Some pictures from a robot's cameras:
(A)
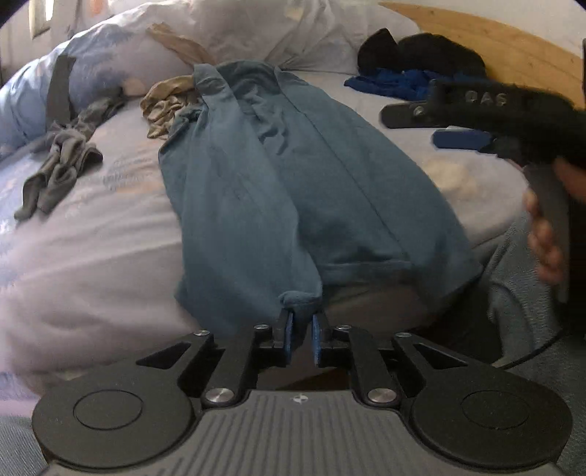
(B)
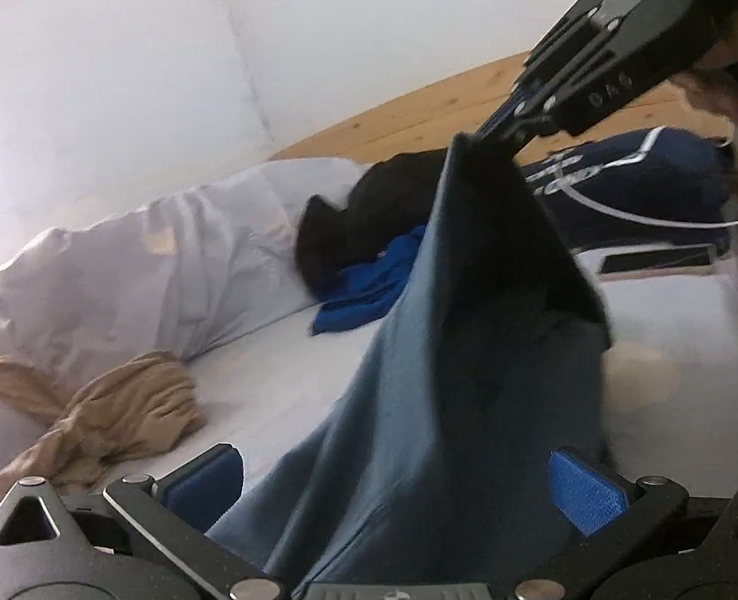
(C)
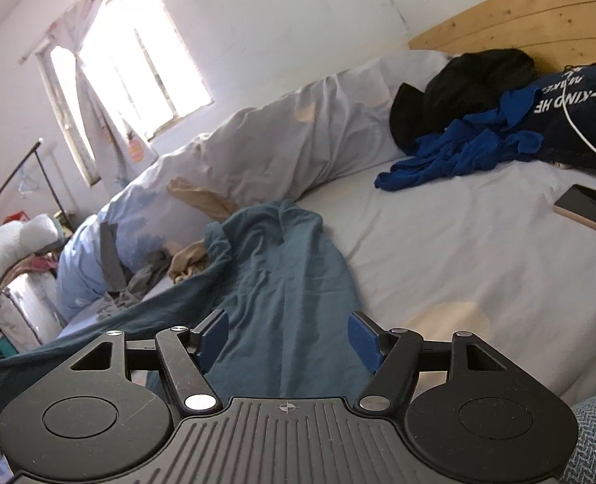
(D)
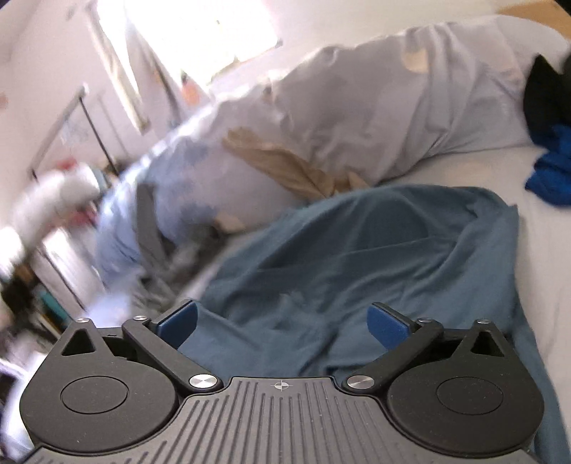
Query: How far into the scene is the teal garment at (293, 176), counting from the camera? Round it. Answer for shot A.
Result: 28cm
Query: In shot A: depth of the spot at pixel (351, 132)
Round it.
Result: 35cm
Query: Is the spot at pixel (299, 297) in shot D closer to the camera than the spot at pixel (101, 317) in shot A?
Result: No
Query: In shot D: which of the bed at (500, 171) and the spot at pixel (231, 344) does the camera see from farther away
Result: The bed at (500, 171)
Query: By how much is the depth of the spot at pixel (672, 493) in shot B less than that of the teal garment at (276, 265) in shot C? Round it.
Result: 41cm
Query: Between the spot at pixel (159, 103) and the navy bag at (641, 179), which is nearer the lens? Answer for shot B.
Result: The navy bag at (641, 179)
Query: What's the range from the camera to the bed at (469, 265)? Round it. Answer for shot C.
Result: 29cm
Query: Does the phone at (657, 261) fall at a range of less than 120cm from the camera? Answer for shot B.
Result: Yes
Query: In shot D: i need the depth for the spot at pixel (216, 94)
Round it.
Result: 110cm
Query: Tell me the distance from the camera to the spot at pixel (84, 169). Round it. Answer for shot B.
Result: 121cm
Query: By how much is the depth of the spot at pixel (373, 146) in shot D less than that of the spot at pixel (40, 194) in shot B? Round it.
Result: 65cm
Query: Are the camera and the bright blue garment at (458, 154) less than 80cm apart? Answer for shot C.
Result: Yes
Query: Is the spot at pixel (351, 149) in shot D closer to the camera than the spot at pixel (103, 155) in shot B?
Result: Yes
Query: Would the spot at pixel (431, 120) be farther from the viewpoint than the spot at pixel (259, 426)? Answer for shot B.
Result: Yes
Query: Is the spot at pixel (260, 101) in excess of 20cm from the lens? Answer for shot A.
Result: Yes
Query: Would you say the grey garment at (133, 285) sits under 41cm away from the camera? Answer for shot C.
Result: No
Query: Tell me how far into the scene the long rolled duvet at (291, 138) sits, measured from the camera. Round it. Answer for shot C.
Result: 83cm
